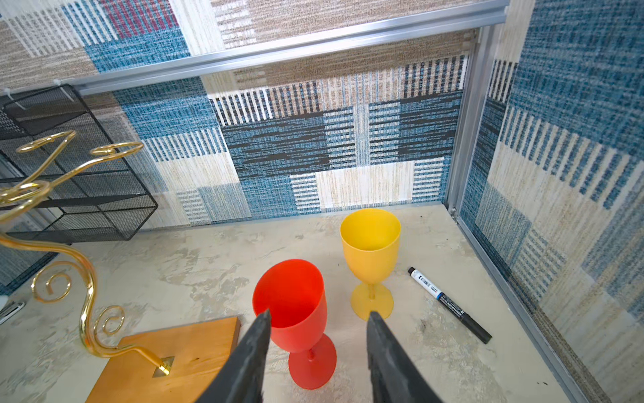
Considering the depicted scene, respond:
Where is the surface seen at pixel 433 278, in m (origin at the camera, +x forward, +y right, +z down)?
(0.425, 0.216, 0.139)

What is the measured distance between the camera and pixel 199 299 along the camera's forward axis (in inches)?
18.50

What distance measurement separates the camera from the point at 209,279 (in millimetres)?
509

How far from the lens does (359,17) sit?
419 mm

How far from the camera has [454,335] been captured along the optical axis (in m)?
0.347

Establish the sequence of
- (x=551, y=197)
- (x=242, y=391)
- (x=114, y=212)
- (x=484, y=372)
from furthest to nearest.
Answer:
(x=114, y=212)
(x=551, y=197)
(x=484, y=372)
(x=242, y=391)

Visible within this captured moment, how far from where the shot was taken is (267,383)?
1.101ft

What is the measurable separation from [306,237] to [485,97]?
47.4cm

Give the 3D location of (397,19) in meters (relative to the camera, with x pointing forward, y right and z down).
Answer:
(0.352, 0.123, -0.262)

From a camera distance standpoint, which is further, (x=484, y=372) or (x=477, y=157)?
(x=477, y=157)

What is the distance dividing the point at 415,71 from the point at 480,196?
0.295 meters

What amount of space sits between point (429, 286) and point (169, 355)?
0.451 metres

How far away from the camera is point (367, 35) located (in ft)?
1.203

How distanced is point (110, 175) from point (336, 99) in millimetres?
613

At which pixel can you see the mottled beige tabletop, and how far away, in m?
(195, 265), 0.548 m

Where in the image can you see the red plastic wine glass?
(290,304)

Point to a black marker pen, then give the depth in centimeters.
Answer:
(449, 304), 37.0 centimeters

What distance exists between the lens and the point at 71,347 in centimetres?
43.0

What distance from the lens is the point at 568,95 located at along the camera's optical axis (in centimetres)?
29.1

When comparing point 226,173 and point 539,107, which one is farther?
point 226,173
